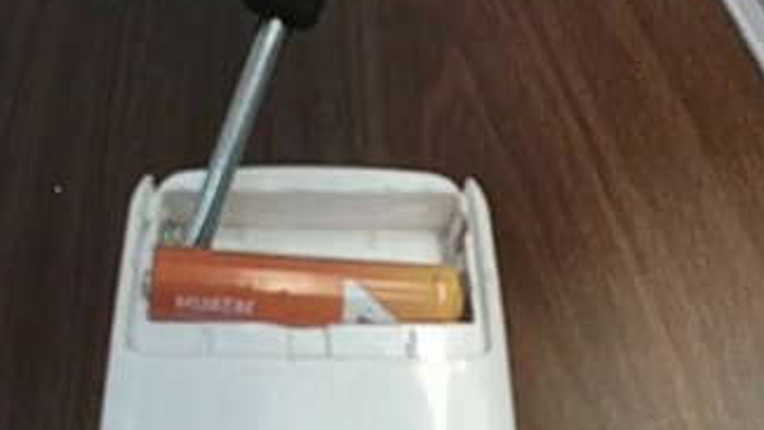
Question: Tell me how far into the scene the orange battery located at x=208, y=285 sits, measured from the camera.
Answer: About 4.1 inches.

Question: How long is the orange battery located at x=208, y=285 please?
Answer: About 1.7 inches.

